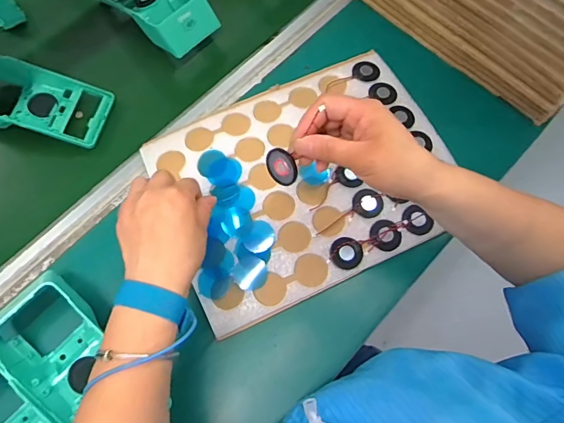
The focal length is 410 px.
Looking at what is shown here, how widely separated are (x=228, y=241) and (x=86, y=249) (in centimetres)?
16.6

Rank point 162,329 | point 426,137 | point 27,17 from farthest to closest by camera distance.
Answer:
point 27,17
point 426,137
point 162,329

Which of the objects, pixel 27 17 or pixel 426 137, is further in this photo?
pixel 27 17

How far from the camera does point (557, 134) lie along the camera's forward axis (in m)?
1.829

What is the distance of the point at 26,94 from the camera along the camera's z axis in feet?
1.709

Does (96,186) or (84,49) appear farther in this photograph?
(84,49)

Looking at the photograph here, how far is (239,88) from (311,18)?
146 millimetres

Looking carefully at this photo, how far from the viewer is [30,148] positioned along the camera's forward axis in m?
0.531

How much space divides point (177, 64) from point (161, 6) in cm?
9.1

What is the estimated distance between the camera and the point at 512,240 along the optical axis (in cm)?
35.4

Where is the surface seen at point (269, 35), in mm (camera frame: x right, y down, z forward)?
(-17, -246, 576)

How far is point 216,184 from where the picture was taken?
0.464m

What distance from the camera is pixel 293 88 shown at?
19.95 inches

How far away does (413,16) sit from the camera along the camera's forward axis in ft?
1.705

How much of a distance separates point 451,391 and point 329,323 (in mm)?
152

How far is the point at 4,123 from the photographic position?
49.2 centimetres

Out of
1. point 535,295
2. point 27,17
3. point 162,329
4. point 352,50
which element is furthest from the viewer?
point 27,17

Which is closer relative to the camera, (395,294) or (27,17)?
(395,294)

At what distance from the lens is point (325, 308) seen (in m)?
0.436

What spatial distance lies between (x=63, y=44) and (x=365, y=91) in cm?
41.2

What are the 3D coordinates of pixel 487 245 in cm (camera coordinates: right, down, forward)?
(18.4, 3.0, 37.0)

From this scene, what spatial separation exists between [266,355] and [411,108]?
12.99 inches

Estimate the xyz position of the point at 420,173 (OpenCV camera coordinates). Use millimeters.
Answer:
(107, -29, 317)
